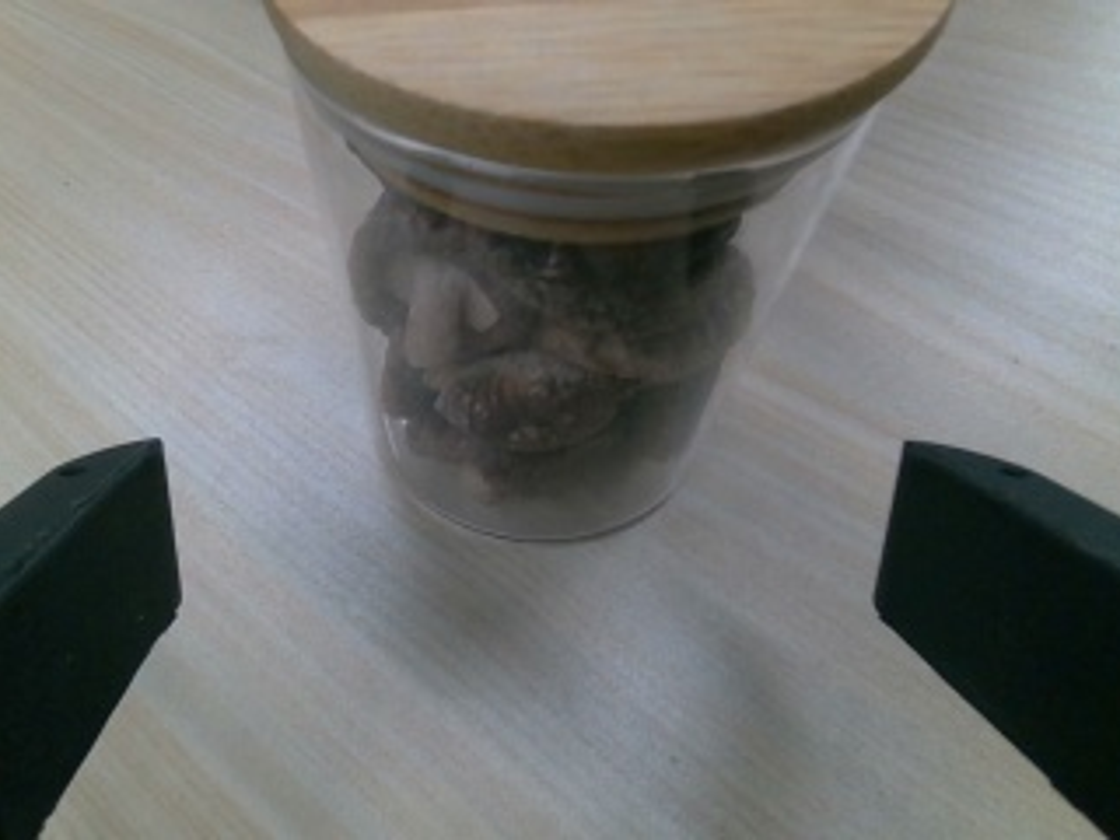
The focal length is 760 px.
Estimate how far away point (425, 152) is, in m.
0.066
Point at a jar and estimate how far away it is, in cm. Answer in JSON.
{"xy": [579, 155], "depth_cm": 6.0}
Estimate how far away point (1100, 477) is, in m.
0.137
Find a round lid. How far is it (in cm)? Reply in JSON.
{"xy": [568, 85], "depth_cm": 6.0}
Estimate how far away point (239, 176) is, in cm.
18.3
